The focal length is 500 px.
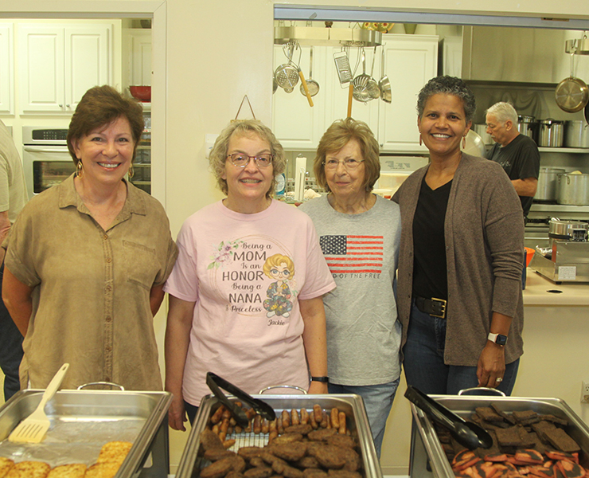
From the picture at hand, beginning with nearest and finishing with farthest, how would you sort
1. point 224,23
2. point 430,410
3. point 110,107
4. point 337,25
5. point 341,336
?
1. point 430,410
2. point 110,107
3. point 341,336
4. point 224,23
5. point 337,25

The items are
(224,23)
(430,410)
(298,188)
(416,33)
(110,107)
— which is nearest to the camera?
(430,410)

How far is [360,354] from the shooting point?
173 cm

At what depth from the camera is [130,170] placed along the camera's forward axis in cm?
170

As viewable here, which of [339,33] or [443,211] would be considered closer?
[443,211]

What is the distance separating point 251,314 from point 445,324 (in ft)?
2.30

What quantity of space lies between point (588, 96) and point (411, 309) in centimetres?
322

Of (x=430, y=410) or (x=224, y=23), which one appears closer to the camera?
(x=430, y=410)

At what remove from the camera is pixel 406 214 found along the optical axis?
1.80m

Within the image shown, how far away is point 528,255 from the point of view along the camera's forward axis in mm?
2629

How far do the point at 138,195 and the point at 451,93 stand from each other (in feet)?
3.59

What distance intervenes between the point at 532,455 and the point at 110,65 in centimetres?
444

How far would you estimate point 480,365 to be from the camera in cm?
170

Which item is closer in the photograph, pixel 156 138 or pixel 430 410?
pixel 430 410

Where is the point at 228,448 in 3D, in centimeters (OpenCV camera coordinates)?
(-14, 43, 103)

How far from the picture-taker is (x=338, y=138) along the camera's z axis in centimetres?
174

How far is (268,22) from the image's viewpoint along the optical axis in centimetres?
220

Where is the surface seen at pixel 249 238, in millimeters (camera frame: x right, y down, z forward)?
(-138, -1, 1535)

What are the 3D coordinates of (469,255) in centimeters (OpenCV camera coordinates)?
(58, 5, 167)

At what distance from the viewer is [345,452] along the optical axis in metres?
0.97

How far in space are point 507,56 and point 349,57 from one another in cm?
154

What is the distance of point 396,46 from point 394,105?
60 cm

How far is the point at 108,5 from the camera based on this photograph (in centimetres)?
215
